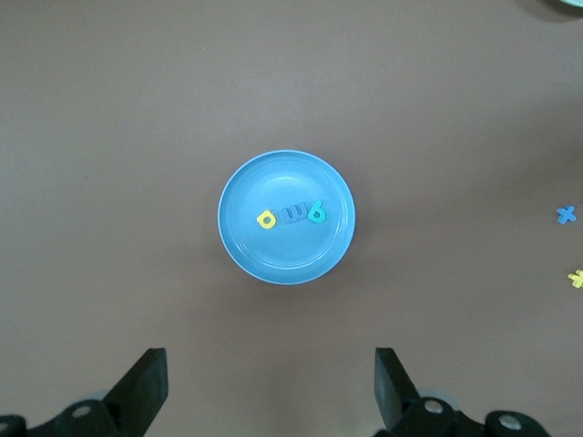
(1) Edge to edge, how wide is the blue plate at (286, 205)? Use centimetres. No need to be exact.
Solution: around 20 cm
